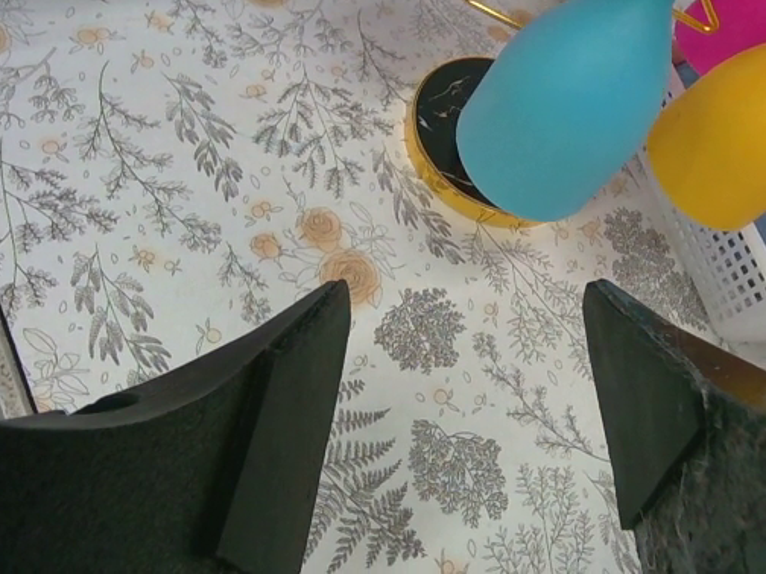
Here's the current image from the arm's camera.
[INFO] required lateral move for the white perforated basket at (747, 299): right
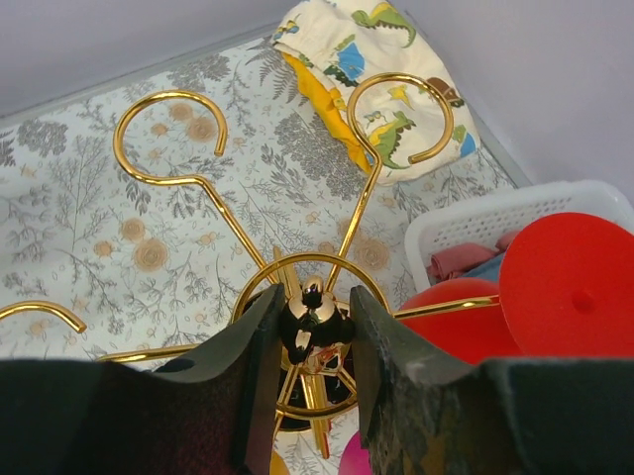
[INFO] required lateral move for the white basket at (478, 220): right
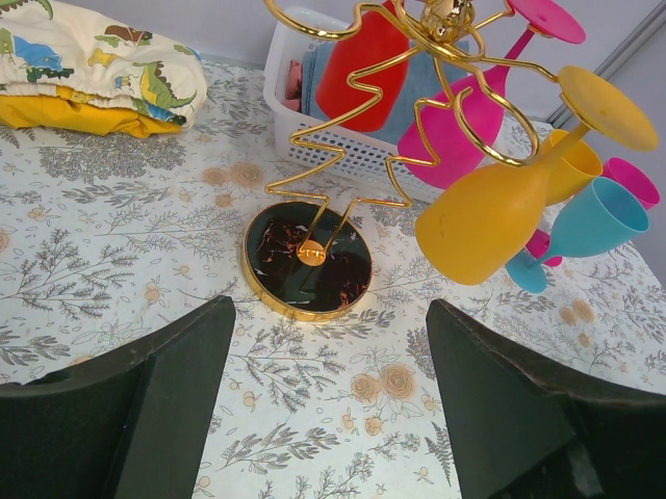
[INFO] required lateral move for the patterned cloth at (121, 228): left
